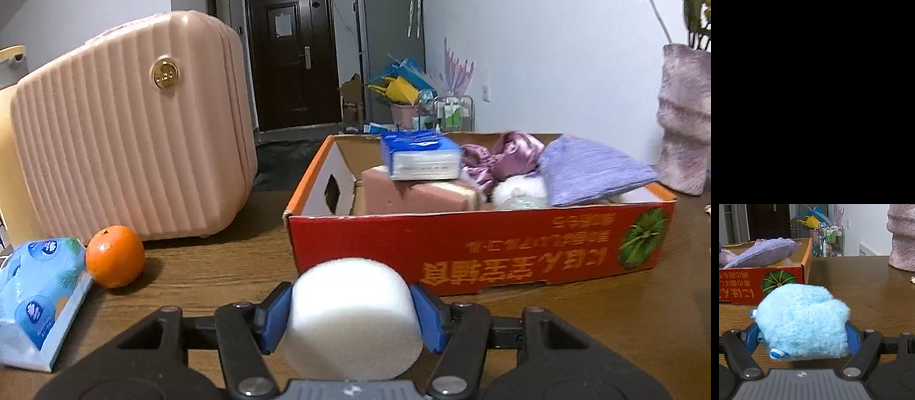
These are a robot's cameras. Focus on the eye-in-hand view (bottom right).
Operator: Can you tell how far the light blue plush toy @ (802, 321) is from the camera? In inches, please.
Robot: 4.6
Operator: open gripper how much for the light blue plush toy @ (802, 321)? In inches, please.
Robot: 2.7
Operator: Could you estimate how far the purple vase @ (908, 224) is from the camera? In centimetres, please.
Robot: 34.0
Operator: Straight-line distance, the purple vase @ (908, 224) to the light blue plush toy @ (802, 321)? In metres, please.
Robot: 0.380
